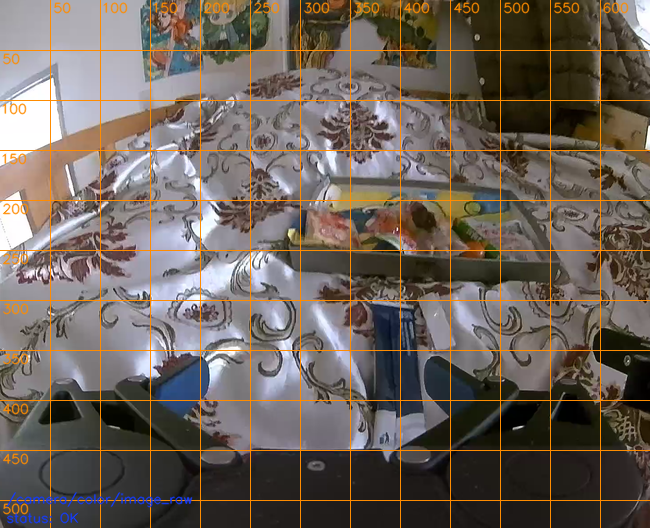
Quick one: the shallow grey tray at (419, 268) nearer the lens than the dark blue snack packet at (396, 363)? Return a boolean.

false

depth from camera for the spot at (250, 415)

0.226m

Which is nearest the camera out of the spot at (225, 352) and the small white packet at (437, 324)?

the spot at (225, 352)

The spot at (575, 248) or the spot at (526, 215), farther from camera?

the spot at (526, 215)

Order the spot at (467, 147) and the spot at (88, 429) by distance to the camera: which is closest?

the spot at (88, 429)

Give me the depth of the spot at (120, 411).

0.072m

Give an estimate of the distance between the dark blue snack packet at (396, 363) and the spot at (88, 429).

0.260m

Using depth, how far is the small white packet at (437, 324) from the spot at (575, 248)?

0.299m

